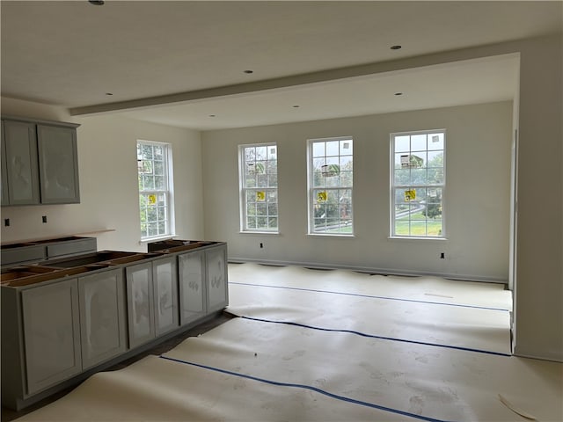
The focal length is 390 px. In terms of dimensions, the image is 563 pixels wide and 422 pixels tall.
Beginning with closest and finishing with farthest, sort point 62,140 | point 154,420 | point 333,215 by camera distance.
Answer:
point 154,420 → point 62,140 → point 333,215

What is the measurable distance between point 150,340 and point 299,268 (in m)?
3.96

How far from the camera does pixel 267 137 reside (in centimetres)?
784

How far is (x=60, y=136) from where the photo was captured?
5391 millimetres

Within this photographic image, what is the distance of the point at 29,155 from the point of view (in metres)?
5.01

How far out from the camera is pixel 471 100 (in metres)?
5.93

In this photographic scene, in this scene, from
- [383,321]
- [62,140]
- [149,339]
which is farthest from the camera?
[62,140]

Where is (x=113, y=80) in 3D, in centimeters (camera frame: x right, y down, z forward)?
(-189, -147, 445)

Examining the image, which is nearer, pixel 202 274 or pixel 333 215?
pixel 202 274

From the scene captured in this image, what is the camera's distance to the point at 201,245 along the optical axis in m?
4.66

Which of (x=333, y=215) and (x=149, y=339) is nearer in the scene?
(x=149, y=339)

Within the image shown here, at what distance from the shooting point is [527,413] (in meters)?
2.62

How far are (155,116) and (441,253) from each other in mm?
5302

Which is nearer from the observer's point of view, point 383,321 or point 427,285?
point 383,321

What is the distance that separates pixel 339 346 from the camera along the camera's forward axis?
3.77m

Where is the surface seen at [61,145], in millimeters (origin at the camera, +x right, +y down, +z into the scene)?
(-3017, -897, 5406)

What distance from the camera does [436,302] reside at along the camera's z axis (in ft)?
16.8

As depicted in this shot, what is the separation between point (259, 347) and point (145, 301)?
45.9 inches

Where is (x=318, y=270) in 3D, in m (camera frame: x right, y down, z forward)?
(0.69, 1.09, 7.28)

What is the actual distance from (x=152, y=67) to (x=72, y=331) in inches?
102

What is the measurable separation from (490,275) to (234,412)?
5088mm

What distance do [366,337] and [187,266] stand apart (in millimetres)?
2010

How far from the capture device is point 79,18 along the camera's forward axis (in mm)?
2871
